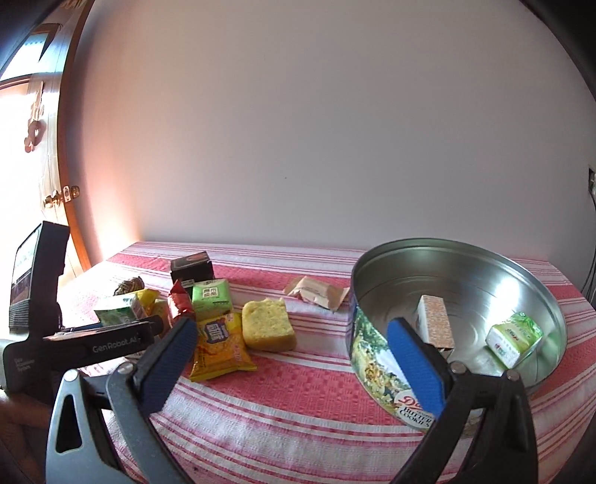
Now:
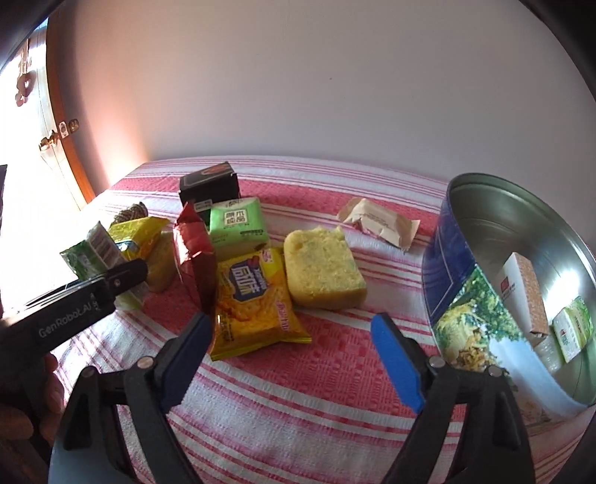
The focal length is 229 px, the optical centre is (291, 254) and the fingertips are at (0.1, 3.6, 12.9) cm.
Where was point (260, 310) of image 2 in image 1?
[223, 348]
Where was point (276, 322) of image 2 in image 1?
[232, 355]
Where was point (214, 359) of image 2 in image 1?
[192, 380]
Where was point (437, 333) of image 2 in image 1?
[353, 363]
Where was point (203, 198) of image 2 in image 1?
[187, 278]
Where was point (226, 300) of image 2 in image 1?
[202, 343]
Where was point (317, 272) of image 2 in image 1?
[261, 326]
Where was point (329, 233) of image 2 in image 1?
[273, 302]
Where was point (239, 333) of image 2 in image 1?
[209, 362]
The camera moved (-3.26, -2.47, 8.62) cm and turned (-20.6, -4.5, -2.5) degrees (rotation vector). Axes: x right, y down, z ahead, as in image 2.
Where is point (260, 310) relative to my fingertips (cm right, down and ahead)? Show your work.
In image 1: (223, 348)
Lens distortion: too large to triangulate
Depth ≈ 13.8 cm
Right of the camera = (x − centre x) × depth ÷ focal length = (260 − 291) × 13.8 ÷ 229 = -1.9 cm
Down from the camera = (y − centre y) × depth ÷ focal length = (310 − 254) × 13.8 ÷ 229 = 3.4 cm
From the fingertips = (right, down, depth) − fingertips = (-1.9, 3.4, 13.8) − (0.1, 3.6, 12.9) = (-2.0, -0.2, 0.9) cm
Would the fingertips close on that exact spot? maybe
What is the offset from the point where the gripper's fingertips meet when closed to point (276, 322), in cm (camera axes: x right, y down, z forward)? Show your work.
In image 1: (232, 355)
Lens distortion: too large to triangulate
Depth ≈ 13.2 cm
Right of the camera = (x − centre x) × depth ÷ focal length = (276 − 291) × 13.2 ÷ 229 = -0.9 cm
Down from the camera = (y − centre y) × depth ÷ focal length = (322 − 254) × 13.2 ÷ 229 = 3.9 cm
From the fingertips = (right, down, depth) − fingertips = (-0.9, 3.9, 13.2) − (0.1, 3.6, 12.9) = (-1.0, 0.3, 0.3) cm
Would the fingertips close on that exact spot? yes
